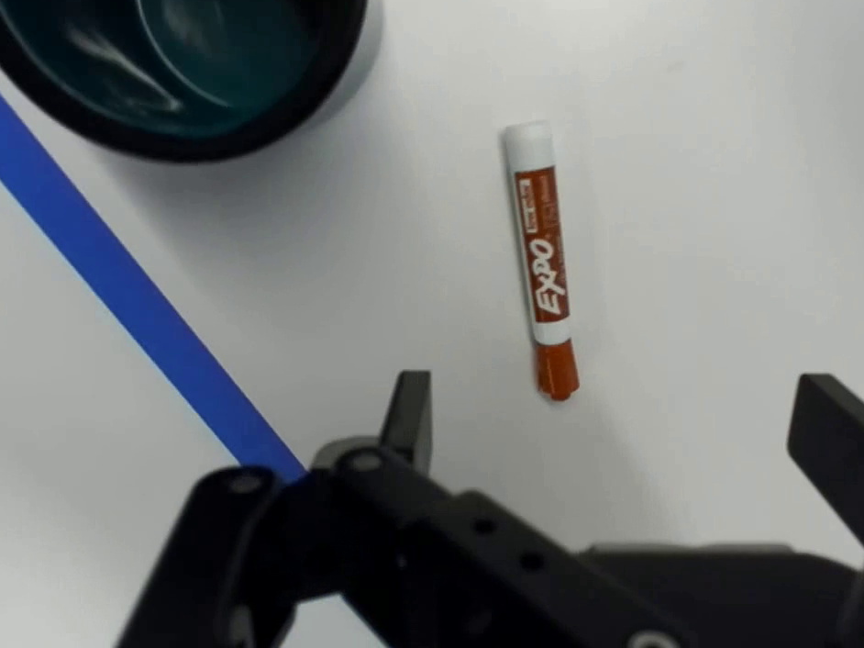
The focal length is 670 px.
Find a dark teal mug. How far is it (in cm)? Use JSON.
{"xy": [192, 69], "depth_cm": 24.8}
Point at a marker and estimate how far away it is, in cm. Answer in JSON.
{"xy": [543, 252], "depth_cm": 27.7}
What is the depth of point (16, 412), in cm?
29.8
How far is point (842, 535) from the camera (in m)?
0.335
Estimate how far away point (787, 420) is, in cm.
31.6
